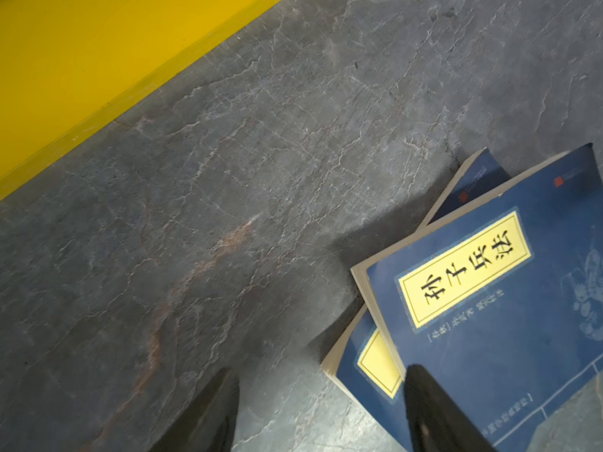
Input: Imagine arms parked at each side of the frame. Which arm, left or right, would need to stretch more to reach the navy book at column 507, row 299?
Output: left
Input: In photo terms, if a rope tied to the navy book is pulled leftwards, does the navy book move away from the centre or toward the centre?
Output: toward the centre
